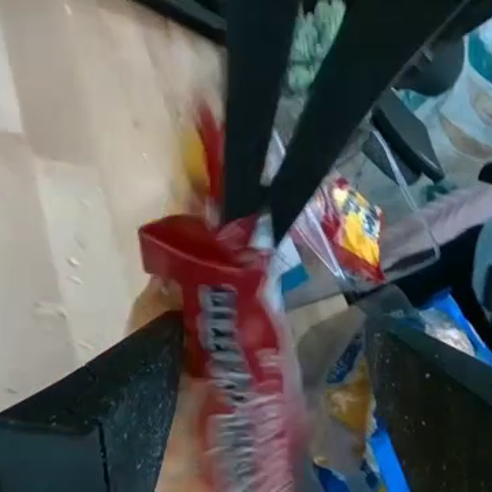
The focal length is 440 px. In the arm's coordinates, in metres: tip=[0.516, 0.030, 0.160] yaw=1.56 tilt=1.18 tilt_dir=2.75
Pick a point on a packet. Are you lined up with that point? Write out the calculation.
Packet: pixel (230, 358)
Spot straight below the gripper: (23, 456)
Error right in the image: about -0.011 m (measured in the arm's xy plane; from this camera angle, the point appears right of the landing spot)
Error up in the image: about -0.011 m (measured in the arm's xy plane; from this camera angle, the point appears above the landing spot)
Image right, in the arm's axes = (cos(yaw), sin(yaw)) = (cos(1.56), sin(1.56)) = (0.011, 1.000)
Image up, in the arm's axes = (-sin(yaw), cos(yaw)) = (-1.000, 0.011)
Move = error right * image right + error up * image up = -0.011 * (0.011, 1.000) + (-0.011) * (-1.000, 0.011) = (0.011, -0.011) m
Target = tip + move = (0.516, 0.030) + (0.011, -0.011) = (0.527, 0.019) m
Length of the move = sqrt(0.011^2 + (-0.011)^2) = 0.016 m
Lined up (within 0.02 m)? 0.016 < 0.02, so yes
